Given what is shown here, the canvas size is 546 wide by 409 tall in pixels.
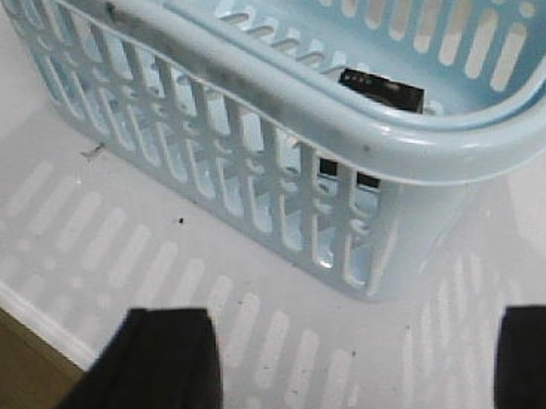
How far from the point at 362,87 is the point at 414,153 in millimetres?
221

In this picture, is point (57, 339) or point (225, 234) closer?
point (57, 339)

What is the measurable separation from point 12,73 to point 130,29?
0.257 m

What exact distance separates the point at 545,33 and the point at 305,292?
197 mm

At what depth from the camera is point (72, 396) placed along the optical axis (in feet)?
0.311

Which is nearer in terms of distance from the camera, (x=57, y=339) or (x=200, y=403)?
(x=200, y=403)

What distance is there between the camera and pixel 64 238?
0.428 meters

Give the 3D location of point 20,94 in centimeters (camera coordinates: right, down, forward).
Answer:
(-16.1, -7.1, 48.6)

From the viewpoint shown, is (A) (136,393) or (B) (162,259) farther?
(B) (162,259)

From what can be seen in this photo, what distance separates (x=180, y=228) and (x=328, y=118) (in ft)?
0.689

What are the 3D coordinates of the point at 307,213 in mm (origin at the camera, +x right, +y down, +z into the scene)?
(16, 4, 344)

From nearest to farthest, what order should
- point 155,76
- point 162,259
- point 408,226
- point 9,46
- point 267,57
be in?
point 267,57
point 408,226
point 155,76
point 162,259
point 9,46

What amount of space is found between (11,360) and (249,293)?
925mm

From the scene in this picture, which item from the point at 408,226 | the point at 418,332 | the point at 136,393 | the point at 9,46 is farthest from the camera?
the point at 9,46

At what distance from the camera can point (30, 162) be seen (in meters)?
0.456

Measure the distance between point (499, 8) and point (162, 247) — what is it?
23.7cm

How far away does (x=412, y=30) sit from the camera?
0.461m

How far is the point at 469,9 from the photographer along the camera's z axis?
1.412ft

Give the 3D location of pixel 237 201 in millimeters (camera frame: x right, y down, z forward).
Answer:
(-19, -2, 397)

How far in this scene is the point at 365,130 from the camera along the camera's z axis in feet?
0.762

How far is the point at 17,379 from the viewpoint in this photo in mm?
1204

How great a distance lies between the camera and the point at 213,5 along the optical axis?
0.523 m

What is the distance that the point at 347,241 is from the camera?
34.2 cm
